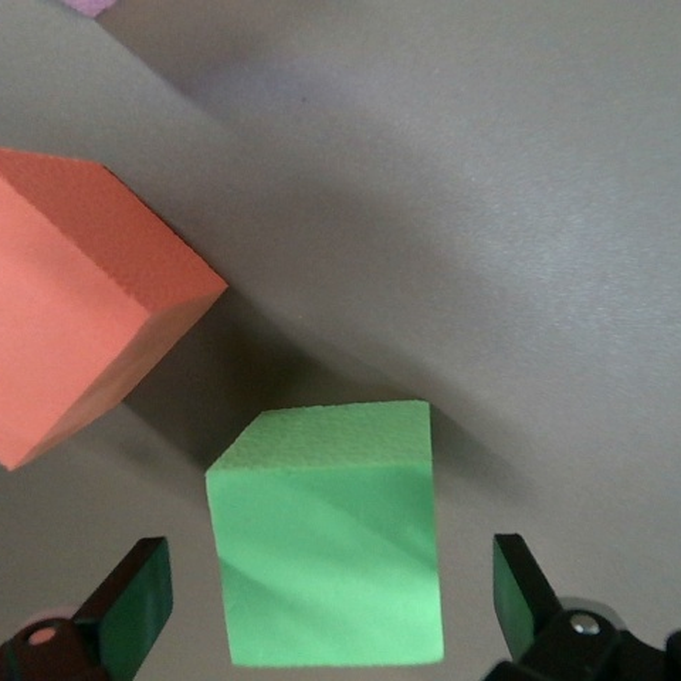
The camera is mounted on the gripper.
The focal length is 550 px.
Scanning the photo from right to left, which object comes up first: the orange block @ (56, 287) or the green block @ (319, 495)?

the green block

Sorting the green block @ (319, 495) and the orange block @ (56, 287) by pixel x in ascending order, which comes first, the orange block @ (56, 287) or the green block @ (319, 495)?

the orange block

